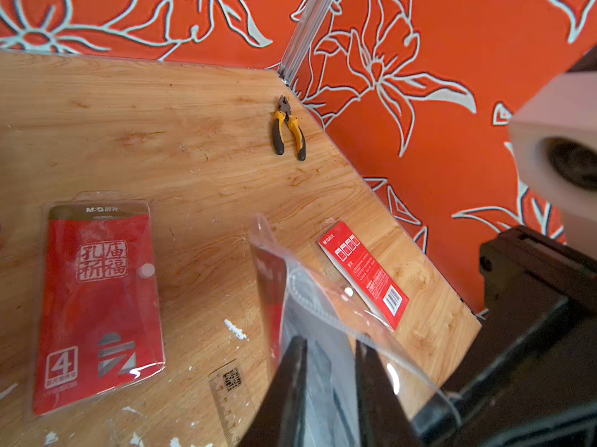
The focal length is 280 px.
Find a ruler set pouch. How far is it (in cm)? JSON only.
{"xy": [100, 335], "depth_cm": 22.5}
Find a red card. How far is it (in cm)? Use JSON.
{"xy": [346, 251], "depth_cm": 43.2}
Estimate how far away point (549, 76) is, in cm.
44.1
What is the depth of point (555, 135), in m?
0.073
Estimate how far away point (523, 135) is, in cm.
8.1
